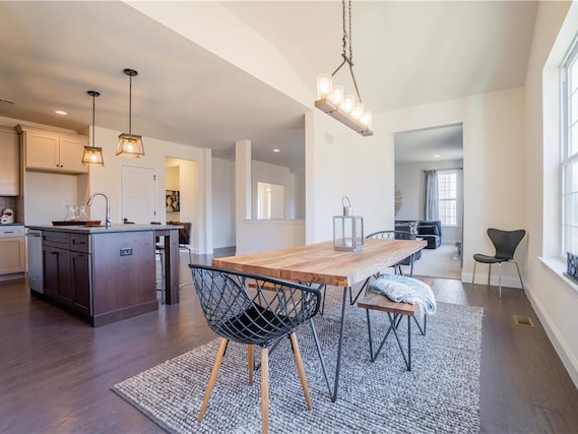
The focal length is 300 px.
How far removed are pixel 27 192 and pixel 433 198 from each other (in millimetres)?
9629

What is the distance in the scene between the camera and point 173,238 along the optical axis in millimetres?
3421

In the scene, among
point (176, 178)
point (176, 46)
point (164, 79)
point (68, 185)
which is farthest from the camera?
point (176, 178)

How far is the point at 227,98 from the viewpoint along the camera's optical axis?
4195mm

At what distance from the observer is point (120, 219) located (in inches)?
230

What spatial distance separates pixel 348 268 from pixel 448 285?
321cm

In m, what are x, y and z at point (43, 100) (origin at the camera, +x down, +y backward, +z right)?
(-1.62, -4.24, -3.39)

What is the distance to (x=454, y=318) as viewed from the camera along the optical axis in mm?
2748

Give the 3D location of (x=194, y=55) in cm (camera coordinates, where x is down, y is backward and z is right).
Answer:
(-166, -310, -97)

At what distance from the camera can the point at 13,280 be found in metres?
4.76

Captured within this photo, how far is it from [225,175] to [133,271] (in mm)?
5794

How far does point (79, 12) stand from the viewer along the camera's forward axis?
245 cm

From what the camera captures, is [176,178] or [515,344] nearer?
[515,344]

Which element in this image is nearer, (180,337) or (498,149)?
(180,337)

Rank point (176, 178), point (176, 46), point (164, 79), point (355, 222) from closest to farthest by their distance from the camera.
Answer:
point (355, 222) < point (176, 46) < point (164, 79) < point (176, 178)

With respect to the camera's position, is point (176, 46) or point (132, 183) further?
point (132, 183)

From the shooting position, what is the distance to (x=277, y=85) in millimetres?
3944

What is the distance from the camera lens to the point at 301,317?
1.38 m

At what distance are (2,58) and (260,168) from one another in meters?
6.50

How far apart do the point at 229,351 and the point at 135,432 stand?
32.6 inches

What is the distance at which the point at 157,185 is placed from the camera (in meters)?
6.41

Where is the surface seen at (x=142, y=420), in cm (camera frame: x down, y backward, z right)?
(99, -148, -71)

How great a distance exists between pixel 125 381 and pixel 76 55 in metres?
3.11
